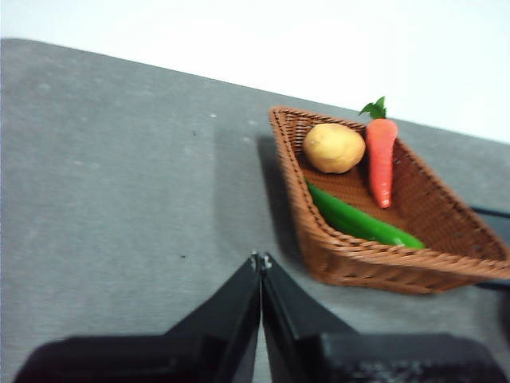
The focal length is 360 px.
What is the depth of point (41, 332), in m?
0.217
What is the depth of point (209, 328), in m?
0.081
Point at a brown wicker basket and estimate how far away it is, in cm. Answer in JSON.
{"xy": [335, 251], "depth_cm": 26.1}
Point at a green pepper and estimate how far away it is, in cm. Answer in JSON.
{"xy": [362, 223], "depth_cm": 34.0}
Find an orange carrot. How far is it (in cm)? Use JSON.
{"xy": [382, 159], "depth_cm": 46.0}
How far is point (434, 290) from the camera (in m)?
0.326
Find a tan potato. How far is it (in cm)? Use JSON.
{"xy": [333, 147], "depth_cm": 43.7}
